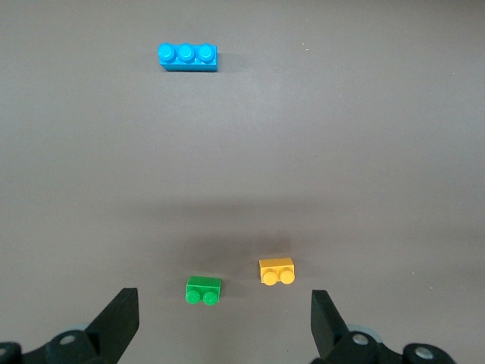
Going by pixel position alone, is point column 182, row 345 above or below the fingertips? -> Below.
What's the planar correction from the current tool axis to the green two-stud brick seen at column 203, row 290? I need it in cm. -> 6.7 centimetres left / 16.3 centimetres down.
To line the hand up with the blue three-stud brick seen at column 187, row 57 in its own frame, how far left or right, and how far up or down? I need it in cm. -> 8.3 centimetres left / 24.1 centimetres up.
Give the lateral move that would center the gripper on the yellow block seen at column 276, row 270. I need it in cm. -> 6.9 centimetres right.
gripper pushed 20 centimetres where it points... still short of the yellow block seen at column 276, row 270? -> Yes.
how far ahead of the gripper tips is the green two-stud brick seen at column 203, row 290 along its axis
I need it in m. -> 0.362 metres.
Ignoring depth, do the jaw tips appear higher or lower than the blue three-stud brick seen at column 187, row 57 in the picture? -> Lower.
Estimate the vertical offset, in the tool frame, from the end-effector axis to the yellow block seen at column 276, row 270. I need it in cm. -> 12.7 centimetres down.
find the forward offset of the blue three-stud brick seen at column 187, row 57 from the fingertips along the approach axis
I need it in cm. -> 33.0 centimetres.
